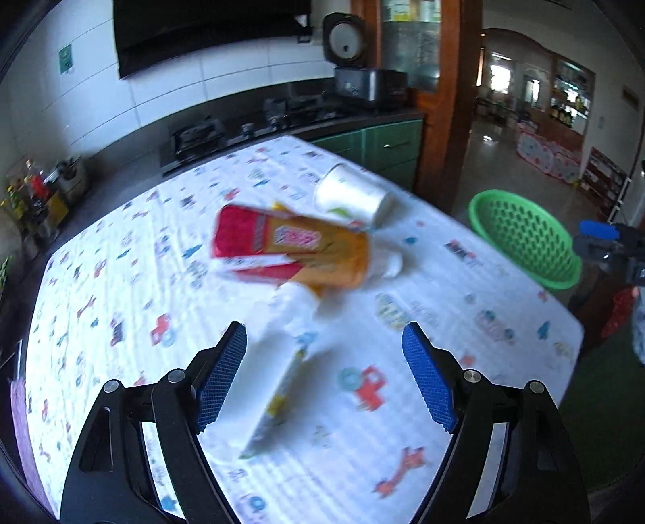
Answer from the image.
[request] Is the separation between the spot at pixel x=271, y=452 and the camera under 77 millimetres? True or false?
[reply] false
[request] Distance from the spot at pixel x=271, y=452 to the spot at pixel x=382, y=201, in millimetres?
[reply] 291 millimetres
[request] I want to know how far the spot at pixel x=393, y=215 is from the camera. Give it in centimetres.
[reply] 34.5 centimetres
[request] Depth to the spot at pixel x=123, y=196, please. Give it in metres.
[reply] 0.509 metres
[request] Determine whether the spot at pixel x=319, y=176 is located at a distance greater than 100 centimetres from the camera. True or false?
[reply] false
